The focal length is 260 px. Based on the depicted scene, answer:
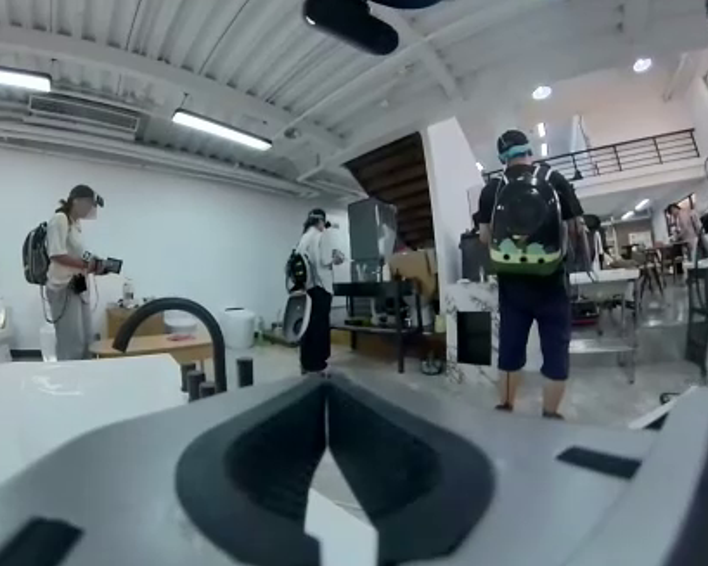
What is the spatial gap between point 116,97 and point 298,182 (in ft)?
9.70

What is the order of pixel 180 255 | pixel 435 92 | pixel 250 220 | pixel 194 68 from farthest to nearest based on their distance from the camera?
pixel 250 220, pixel 180 255, pixel 435 92, pixel 194 68

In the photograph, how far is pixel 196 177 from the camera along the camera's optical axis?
316.4cm

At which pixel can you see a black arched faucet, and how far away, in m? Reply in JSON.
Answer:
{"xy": [217, 343], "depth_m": 0.479}

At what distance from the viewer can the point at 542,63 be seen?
1.69m

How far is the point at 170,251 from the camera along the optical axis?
2.94 m

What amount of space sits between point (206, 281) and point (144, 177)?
65.78 inches

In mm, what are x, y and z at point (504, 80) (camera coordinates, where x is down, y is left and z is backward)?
(-1928, -1544, -1952)

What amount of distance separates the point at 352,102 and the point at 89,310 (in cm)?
391.5

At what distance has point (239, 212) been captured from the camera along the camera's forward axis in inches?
147.03

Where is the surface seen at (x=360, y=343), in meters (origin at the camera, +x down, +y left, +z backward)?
(0.752, -0.089, -3.227)

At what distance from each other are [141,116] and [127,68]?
87.3 cm

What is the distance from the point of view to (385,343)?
9.863 ft

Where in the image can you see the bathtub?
[2,409]

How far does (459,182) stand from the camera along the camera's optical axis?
3.43 meters

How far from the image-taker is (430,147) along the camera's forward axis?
2778mm

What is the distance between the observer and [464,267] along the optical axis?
259.0 cm

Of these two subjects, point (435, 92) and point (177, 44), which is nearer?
point (177, 44)
